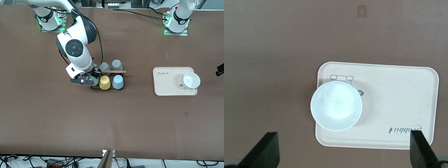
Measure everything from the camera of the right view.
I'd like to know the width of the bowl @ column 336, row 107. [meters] Around 0.12 m across.
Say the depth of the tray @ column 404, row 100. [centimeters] The tray @ column 404, row 100 sits about 57 cm away.
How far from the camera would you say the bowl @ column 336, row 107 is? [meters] The bowl @ column 336, row 107 sits about 0.55 m away.
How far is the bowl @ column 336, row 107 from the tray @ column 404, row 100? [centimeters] My estimate is 17 cm.
